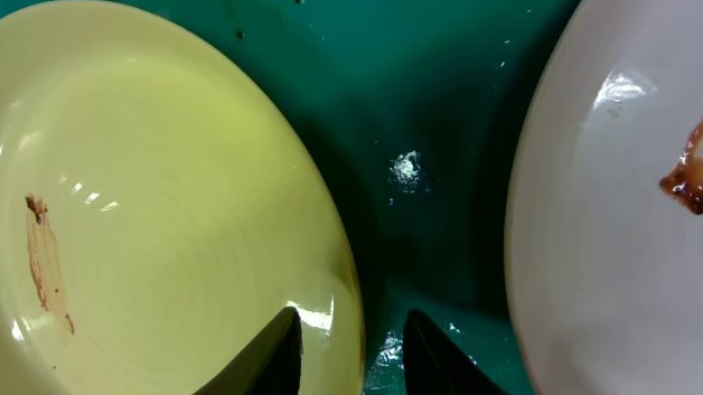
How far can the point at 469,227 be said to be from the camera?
0.340ft

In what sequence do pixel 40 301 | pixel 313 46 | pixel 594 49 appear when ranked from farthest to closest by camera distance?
1. pixel 40 301
2. pixel 313 46
3. pixel 594 49

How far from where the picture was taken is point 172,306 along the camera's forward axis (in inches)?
5.31

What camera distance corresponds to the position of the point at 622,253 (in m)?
0.090

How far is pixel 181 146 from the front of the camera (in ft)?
0.396

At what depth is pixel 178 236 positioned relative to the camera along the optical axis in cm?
12.8

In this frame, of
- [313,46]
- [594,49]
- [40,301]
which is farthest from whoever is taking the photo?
[40,301]

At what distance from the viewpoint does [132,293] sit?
5.52 inches

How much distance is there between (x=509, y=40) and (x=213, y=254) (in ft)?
0.366

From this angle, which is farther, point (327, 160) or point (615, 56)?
point (327, 160)

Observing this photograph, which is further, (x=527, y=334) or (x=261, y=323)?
(x=261, y=323)

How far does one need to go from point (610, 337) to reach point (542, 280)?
0.024 m

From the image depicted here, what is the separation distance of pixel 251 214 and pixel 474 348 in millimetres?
80

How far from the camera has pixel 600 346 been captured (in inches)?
3.73

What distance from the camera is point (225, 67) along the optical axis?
0.108m

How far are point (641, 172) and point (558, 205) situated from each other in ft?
0.067

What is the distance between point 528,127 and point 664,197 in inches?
1.46

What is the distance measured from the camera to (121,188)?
0.433 feet

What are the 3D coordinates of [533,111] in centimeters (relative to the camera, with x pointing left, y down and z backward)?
(-4.3, -2.0, -8.5)

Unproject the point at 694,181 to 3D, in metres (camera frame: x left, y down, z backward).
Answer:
(-0.080, -0.004, -0.085)

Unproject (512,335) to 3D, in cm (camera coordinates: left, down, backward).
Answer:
(-4.7, 4.0, -10.5)

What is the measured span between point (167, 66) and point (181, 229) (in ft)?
0.180
